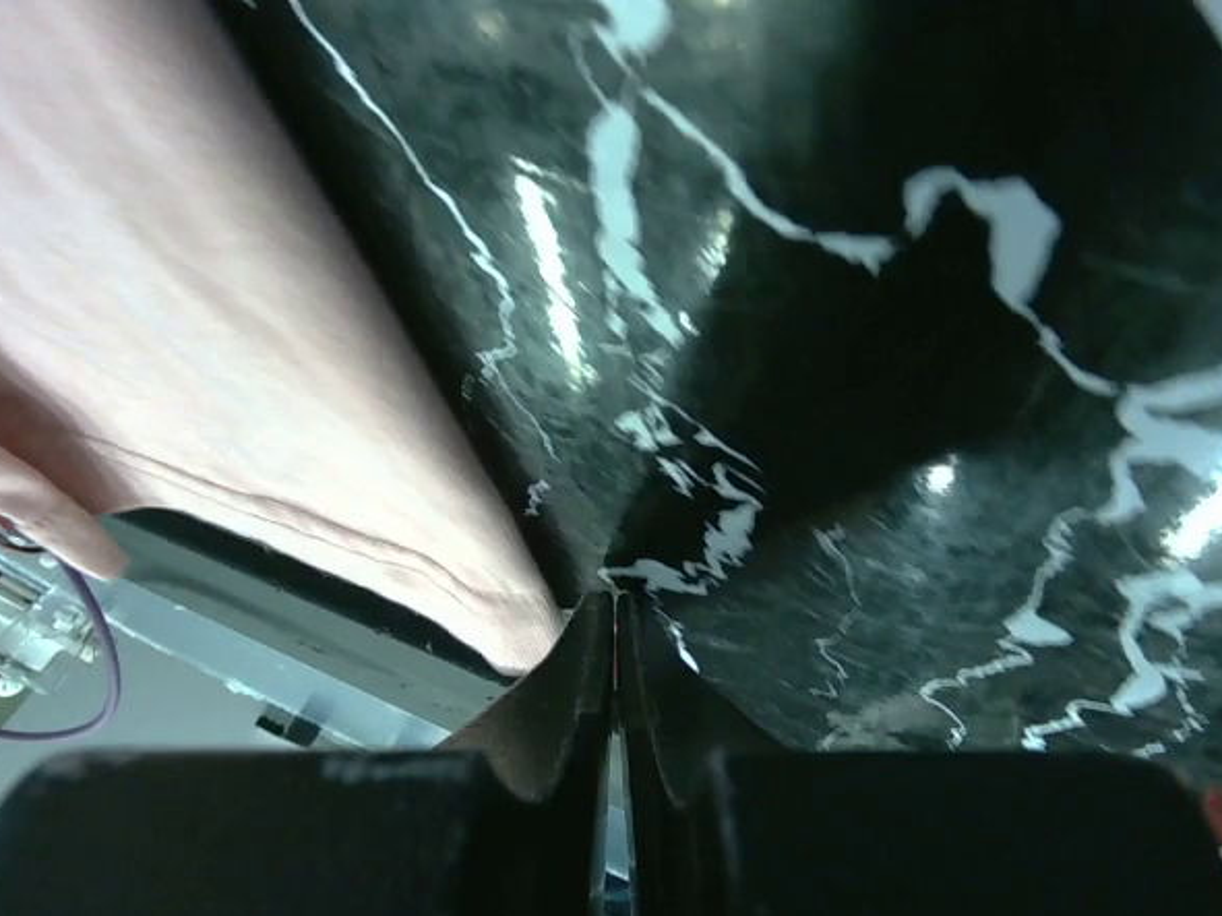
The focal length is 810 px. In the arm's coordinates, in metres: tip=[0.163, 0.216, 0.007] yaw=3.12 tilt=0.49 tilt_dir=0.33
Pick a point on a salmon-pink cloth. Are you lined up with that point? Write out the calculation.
Salmon-pink cloth: pixel (180, 342)
Going straight down, the gripper lands at: (616, 603)
Error right in the image ~ -0.065 m
Error up in the image ~ 0.050 m
Image right, in the arm's axes = (cos(yaw), sin(yaw)) = (cos(3.12), sin(3.12)) = (-1.000, 0.022)
Image up, in the arm's axes = (-sin(yaw), cos(yaw)) = (-0.022, -1.000)
Move = error right * image right + error up * image up = -0.065 * (-1.000, 0.022) + 0.050 * (-0.022, -1.000) = (0.064, -0.051) m
Target = tip + move = (0.163, 0.216) + (0.064, -0.051) = (0.227, 0.165) m
Length of the move = sqrt(0.064**2 + (-0.051)**2) = 0.082 m
Lined up (within 0.02 m)? 0.082 >= 0.02, so no
